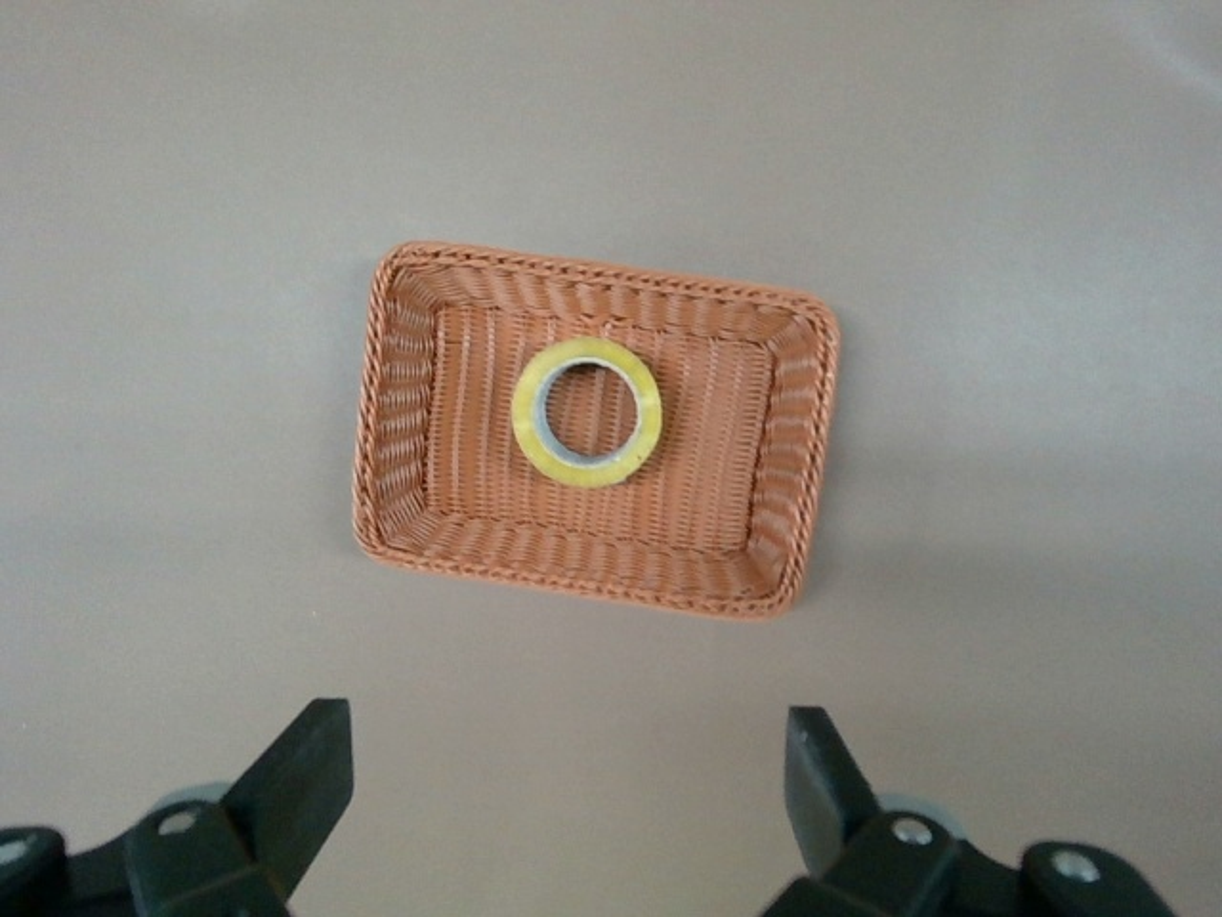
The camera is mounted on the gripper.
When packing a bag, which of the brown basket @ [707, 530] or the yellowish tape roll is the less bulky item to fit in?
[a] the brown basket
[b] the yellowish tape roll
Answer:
[b]
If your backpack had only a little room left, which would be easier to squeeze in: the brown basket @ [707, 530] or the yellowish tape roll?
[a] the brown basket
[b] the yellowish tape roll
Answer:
[b]
